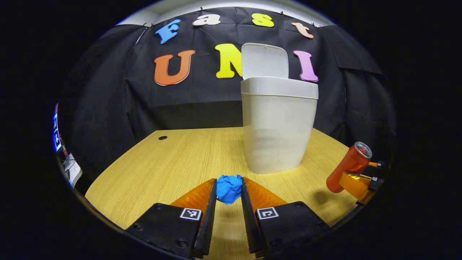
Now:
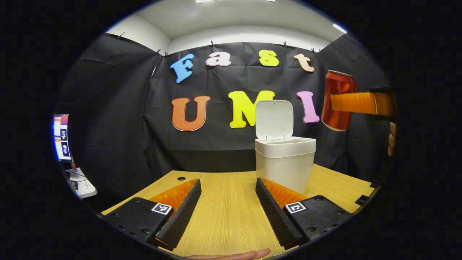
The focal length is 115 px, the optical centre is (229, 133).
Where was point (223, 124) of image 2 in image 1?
[209, 75]
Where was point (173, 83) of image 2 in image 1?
[157, 45]
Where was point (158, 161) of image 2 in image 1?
[142, 124]
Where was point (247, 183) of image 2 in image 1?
[234, 141]
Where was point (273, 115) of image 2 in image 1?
[264, 60]
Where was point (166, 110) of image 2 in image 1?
[149, 69]
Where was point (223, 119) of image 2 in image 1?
[209, 70]
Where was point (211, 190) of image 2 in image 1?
[192, 148]
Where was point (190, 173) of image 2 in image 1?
[172, 131]
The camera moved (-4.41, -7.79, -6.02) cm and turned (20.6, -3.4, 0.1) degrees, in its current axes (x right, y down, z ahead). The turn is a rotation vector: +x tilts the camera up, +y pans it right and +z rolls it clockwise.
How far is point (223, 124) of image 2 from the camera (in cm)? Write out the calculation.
Match in image 1: (209, 75)
Lens distortion: too large to triangulate
Depth by eye ≈ 75.7 cm
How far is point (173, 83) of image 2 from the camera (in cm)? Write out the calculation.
Match in image 1: (157, 45)
Lens distortion: too large to triangulate
Depth by eye ≈ 77.5 cm
